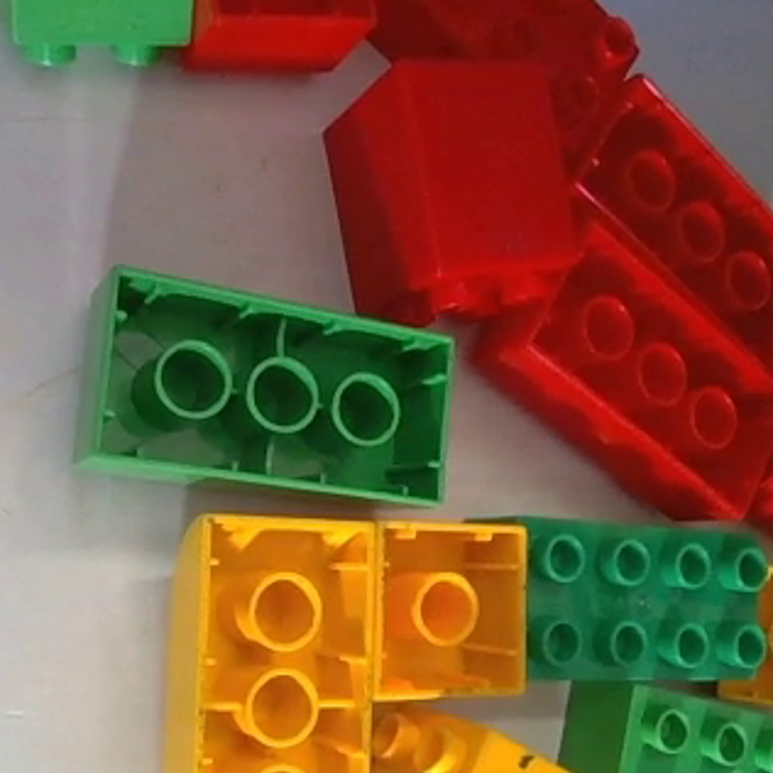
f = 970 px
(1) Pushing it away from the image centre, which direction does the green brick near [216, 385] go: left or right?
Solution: Left.
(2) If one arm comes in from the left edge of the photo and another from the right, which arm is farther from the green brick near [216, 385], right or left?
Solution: Right.
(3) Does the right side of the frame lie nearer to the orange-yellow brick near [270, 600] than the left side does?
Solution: No.
